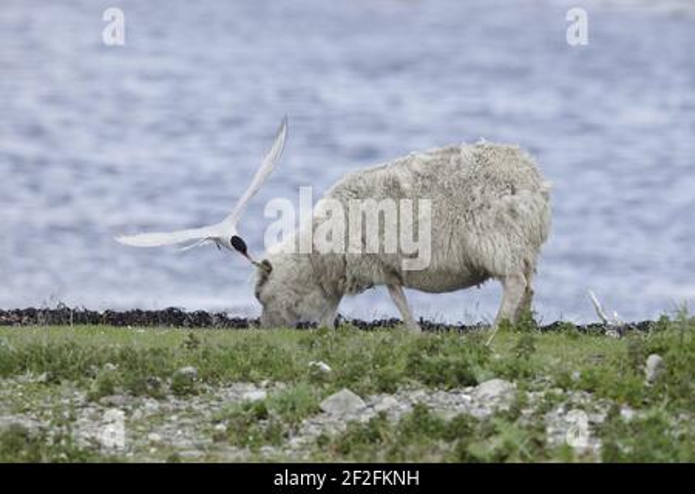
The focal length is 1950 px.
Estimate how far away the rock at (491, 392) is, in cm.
1396.1
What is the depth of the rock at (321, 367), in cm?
1461.3
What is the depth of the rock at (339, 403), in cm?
1375.4
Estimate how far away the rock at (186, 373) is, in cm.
1464.8
